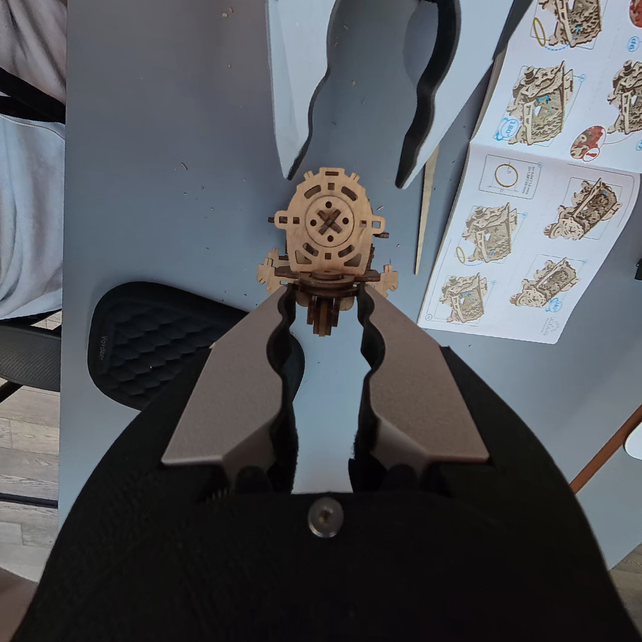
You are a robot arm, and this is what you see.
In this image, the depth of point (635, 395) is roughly 30.5 cm.
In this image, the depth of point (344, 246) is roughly 14.5 cm.
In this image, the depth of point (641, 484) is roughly 36.1 cm.
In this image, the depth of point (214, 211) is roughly 23.0 cm.
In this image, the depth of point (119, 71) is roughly 19.3 cm.
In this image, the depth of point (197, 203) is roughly 22.7 cm.
